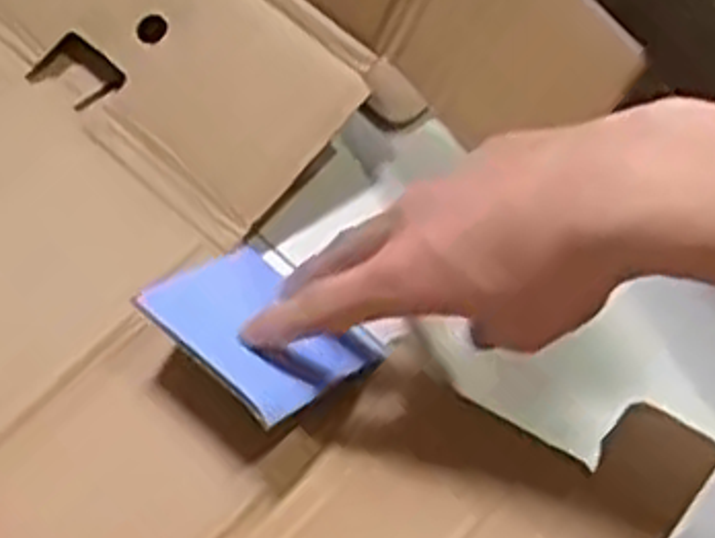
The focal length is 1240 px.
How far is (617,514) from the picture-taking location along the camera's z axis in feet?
1.443

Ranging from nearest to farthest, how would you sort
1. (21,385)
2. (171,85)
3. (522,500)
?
(522,500) → (21,385) → (171,85)

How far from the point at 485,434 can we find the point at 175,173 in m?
0.182

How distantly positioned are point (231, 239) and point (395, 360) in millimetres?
90

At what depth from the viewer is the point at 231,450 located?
484mm

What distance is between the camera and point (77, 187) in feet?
1.802

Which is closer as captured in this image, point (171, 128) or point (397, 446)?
point (397, 446)

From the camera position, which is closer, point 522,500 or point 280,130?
point 522,500

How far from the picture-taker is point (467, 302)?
414 millimetres

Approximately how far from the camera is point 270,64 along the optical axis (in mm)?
554

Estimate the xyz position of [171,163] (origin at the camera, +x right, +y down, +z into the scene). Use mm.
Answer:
(-83, -47, 552)

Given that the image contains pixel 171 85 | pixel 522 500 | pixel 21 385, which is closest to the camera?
pixel 522 500

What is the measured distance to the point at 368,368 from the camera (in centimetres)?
50.6

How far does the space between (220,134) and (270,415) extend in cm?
15.1

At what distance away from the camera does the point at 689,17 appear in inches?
19.69

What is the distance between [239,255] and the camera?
0.521 m

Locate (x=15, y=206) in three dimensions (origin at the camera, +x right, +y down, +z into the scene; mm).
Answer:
(-153, -28, 547)

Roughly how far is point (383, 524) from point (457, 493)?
0.030m

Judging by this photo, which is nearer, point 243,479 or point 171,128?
point 243,479

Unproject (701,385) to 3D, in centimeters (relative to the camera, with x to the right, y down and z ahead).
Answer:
(14.3, 4.9, 52.7)

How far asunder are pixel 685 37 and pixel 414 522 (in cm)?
21.9

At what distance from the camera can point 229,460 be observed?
481mm

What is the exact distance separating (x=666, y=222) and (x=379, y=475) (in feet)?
0.558
